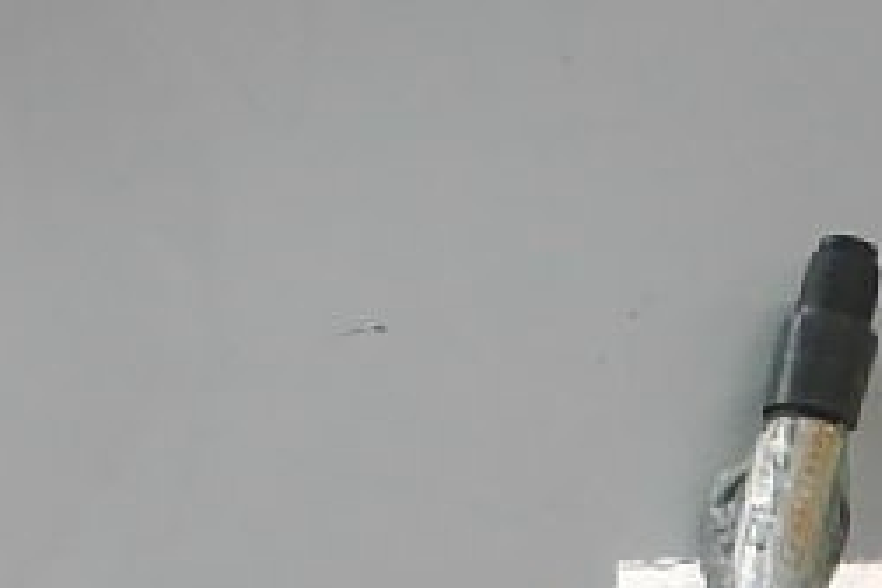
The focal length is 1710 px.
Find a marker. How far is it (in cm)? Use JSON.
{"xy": [796, 470], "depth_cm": 34.8}
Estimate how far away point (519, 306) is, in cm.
37.9
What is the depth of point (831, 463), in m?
0.35
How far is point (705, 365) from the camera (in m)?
0.38
